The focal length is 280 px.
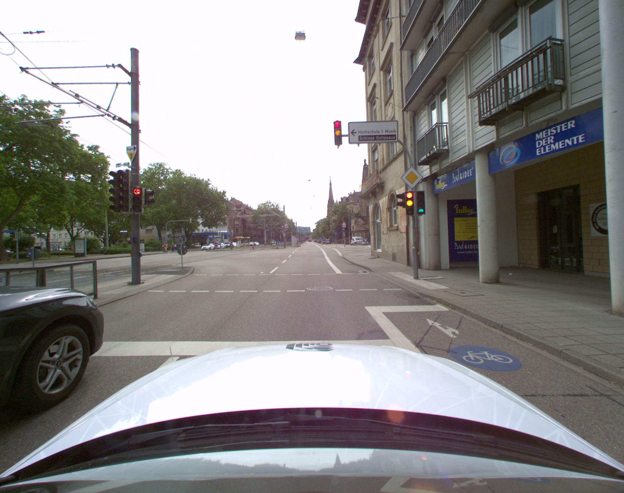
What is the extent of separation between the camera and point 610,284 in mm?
5044

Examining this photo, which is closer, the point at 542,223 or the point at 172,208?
the point at 542,223

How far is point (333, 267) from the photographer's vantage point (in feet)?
50.5

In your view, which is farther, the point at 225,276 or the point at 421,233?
the point at 421,233

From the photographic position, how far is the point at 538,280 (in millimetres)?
8683

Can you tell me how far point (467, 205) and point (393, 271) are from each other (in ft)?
13.9

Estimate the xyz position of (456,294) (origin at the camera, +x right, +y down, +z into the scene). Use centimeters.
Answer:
(345, 113, 695)

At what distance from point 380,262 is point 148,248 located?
5057cm

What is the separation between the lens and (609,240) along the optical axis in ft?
16.3

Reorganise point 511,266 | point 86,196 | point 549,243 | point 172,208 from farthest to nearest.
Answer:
point 172,208 → point 86,196 → point 511,266 → point 549,243

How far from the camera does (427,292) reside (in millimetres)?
7446

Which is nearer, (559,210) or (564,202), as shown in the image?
(559,210)

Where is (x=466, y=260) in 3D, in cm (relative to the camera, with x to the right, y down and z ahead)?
(663, 61, 1246)

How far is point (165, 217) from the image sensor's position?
211 feet

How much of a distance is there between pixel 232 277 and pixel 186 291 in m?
3.33

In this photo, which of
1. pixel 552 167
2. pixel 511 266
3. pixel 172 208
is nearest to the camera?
pixel 552 167

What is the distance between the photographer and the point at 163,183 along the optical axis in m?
75.7

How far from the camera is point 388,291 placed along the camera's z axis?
7.85m

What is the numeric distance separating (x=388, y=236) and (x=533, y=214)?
7.11m

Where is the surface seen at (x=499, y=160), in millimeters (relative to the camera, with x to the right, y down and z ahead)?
(5167, -2348, 7879)

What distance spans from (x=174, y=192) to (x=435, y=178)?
2706 inches

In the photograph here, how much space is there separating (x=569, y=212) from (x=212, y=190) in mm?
71129

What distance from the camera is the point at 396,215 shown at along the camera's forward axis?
50.1 feet
